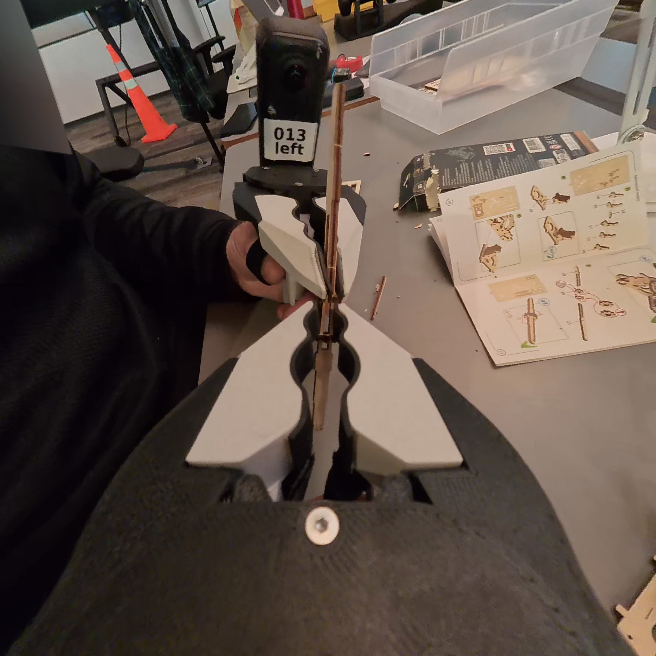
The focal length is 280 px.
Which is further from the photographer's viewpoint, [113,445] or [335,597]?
[113,445]

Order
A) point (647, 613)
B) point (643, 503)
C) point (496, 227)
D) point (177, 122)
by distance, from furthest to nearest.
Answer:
point (177, 122) → point (496, 227) → point (643, 503) → point (647, 613)

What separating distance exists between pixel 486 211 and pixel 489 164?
113 millimetres

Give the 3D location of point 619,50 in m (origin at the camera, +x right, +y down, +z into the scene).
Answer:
(0.504, -0.482, 0.500)

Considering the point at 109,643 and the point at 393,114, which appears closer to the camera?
the point at 109,643

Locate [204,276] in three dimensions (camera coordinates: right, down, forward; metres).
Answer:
(-0.122, -0.051, 0.276)

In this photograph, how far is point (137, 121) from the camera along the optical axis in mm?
3345

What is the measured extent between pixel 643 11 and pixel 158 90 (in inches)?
203.20

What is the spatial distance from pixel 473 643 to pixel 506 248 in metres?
0.29

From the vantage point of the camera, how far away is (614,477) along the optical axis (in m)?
0.17

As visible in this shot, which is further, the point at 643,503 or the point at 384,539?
the point at 643,503

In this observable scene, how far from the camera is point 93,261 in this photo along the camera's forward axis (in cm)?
23.0

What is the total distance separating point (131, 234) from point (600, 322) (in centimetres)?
41.2

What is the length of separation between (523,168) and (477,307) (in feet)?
0.60

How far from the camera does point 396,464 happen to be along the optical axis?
6.4 centimetres

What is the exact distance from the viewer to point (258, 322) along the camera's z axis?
0.30 meters

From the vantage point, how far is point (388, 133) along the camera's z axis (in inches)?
19.35

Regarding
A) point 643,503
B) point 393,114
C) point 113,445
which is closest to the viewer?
point 643,503

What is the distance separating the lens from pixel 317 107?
0.660 ft

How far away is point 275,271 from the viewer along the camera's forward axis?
19.3cm

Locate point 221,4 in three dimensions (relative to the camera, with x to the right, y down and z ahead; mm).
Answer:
(-1093, -3287, 2890)

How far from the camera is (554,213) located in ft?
0.84

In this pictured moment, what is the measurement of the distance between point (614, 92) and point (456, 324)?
0.49 meters
